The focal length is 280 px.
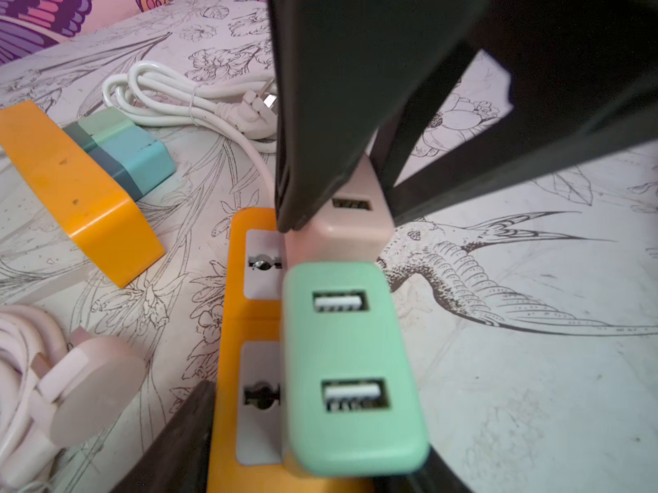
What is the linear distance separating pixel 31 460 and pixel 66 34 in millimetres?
578

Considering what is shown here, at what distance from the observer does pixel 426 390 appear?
129 mm

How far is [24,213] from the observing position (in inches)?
6.51

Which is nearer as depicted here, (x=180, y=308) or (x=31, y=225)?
(x=180, y=308)

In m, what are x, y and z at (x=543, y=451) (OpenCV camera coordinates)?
(0.082, 0.075, 0.121)

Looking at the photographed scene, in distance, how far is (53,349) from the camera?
119 mm

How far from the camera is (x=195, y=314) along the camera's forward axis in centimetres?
13.8

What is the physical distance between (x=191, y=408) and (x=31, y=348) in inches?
4.14

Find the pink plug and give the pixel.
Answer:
[341, 222]

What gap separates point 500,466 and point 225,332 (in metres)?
0.116

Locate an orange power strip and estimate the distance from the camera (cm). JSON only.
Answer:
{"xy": [226, 342], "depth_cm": 8.6}

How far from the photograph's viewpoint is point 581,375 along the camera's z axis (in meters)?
0.139

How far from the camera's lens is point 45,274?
0.142 m

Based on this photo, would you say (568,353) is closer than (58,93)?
Yes

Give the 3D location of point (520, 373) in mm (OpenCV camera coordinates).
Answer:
(84, 53, 137)

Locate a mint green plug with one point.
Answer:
(348, 366)

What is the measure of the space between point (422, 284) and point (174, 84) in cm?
23.8

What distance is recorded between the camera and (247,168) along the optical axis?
0.663ft

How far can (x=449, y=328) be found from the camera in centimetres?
14.6

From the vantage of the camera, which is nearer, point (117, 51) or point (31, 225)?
point (31, 225)
